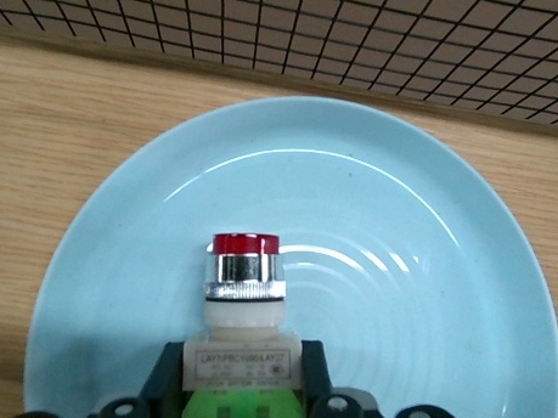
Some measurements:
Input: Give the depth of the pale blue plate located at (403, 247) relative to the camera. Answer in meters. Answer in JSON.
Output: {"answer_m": 0.186}
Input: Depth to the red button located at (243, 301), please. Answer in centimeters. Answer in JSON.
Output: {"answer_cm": 15.5}
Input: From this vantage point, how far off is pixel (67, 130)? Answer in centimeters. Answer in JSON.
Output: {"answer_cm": 18.0}
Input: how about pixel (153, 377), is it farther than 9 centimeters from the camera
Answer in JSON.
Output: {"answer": true}
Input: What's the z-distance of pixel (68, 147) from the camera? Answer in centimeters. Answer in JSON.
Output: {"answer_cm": 17.9}
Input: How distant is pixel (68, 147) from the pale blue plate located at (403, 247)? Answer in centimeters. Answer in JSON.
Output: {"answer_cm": 13.5}
